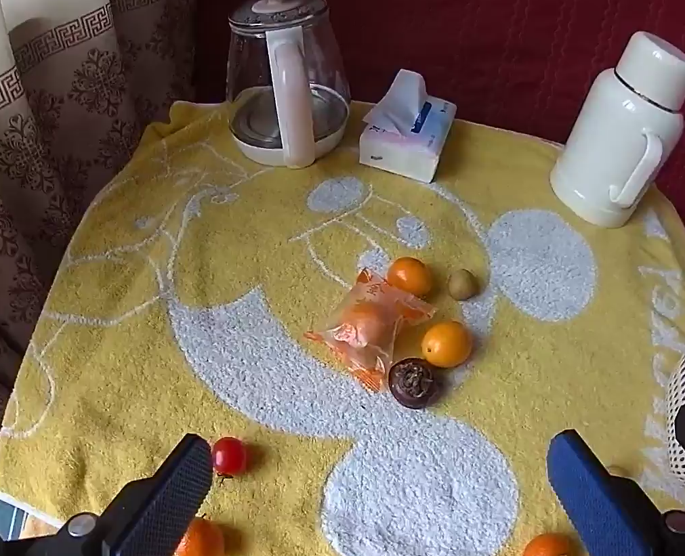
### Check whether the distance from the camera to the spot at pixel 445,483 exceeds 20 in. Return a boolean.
False

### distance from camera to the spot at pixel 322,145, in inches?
I'd say 17.1 in.

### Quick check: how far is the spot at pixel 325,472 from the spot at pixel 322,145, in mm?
Around 322 mm.

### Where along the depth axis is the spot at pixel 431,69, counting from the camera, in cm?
Depth: 83.8 cm.

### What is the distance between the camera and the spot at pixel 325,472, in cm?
Its depth is about 26.9 cm.

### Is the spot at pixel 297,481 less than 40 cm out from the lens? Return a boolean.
True

